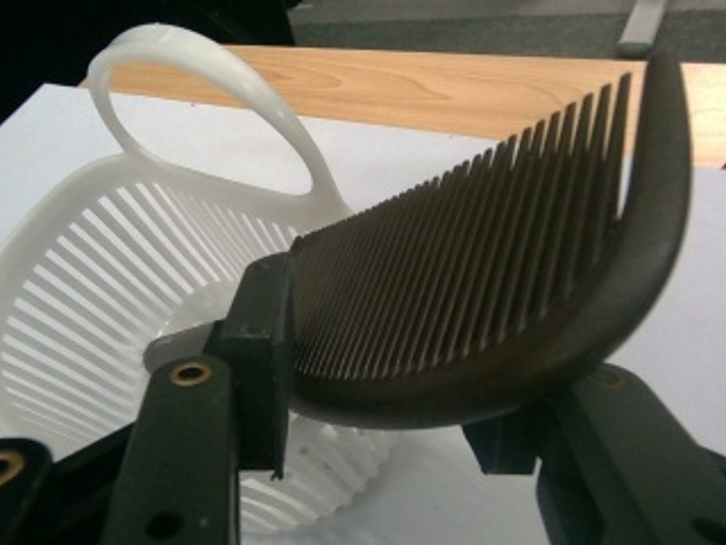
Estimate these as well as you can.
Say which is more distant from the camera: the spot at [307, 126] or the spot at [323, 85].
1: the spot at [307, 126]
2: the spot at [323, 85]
2
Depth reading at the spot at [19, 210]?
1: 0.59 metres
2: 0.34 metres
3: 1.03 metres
2
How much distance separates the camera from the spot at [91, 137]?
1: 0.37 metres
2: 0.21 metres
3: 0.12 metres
1
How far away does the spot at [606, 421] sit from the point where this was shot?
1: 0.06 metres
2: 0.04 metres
1
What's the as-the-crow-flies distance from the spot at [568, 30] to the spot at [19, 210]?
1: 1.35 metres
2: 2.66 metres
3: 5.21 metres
1
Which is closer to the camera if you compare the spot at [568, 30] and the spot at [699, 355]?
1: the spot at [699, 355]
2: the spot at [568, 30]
1
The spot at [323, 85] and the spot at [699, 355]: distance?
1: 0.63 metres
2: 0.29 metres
2
